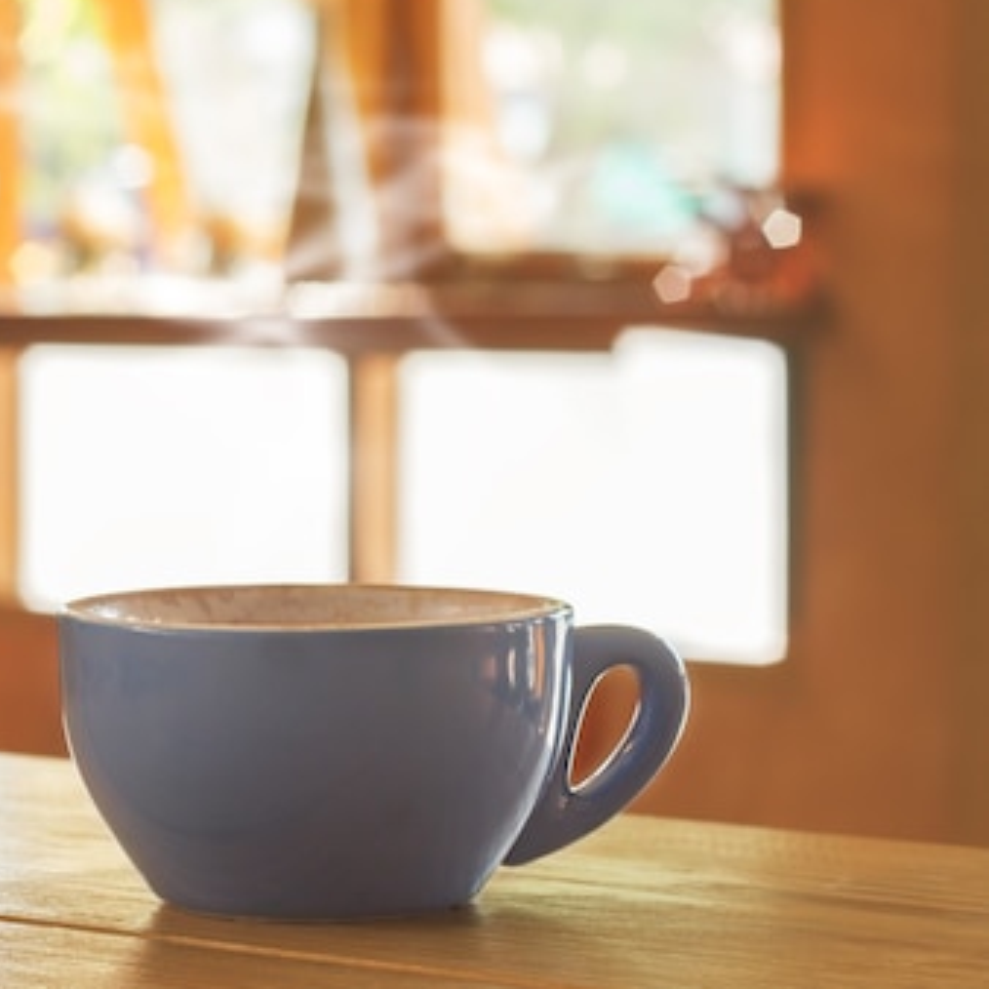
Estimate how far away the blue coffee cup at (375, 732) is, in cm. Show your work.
Opposite edges: (61, 712), (689, 712)
True size: about 15.4 cm
Size in pixels = 689 - 61 = 628 px
Focal length: about 4430 px
Distance = focal length * true size / size in pixels = 4430 * 15.4 / 628 = 108.6 cm
